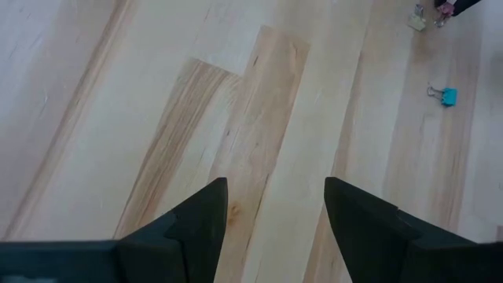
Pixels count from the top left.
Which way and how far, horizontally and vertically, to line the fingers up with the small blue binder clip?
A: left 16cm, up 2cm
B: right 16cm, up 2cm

B

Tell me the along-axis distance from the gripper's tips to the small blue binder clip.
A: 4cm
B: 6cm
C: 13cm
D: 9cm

C

